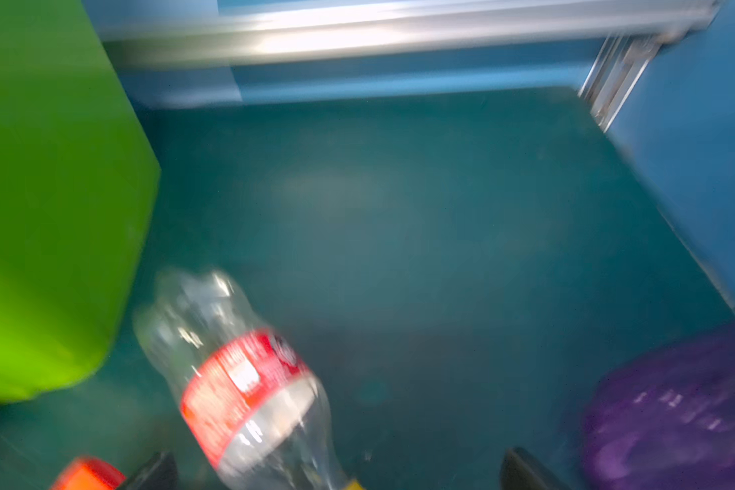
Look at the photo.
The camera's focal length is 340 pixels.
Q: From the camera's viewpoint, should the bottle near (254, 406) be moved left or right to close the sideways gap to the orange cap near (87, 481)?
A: Left.
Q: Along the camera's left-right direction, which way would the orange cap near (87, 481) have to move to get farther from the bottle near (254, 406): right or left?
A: Left.
